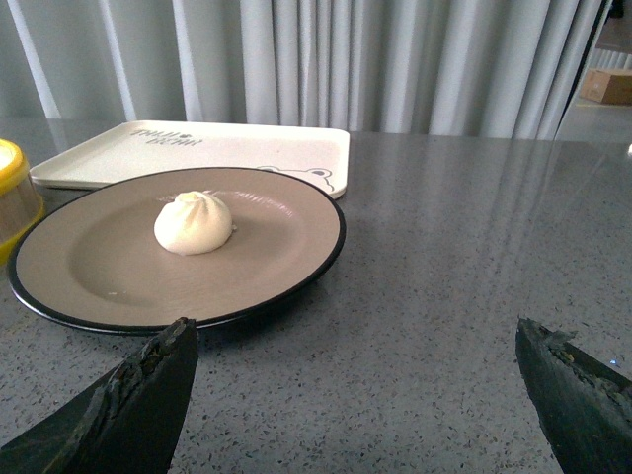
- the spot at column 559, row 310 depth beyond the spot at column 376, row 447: 9.7cm
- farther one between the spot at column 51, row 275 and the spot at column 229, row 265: the spot at column 229, row 265
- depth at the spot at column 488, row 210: 43.6cm
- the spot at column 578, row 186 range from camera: 50.9cm
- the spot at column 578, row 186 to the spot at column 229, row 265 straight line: 46.8cm
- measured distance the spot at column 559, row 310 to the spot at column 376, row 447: 18.6cm
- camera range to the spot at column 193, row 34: 63.2cm
